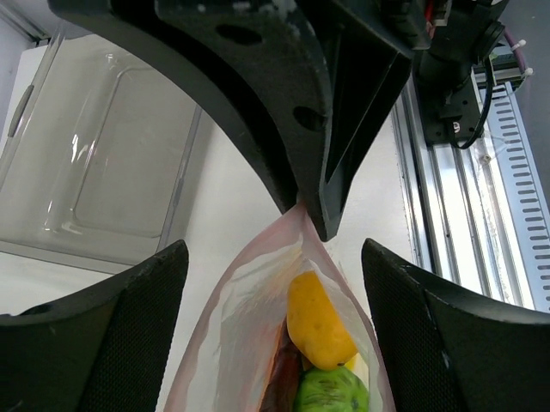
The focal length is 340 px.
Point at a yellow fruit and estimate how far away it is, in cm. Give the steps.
Location: (318, 332)
Edges: (291, 283), (336, 367)
Size in the image = √((336 - 291)² + (367 - 283)²) = 95 px
Actual size ≈ 8.4 cm
Distance = focal length · actual size / size in the image = 340 · 8.4 / 95 = 30.1 cm
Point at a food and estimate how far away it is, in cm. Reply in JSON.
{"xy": [325, 390], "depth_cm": 28.6}
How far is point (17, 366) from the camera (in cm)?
5.5
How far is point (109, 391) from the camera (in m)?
0.082
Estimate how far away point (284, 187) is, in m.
0.138
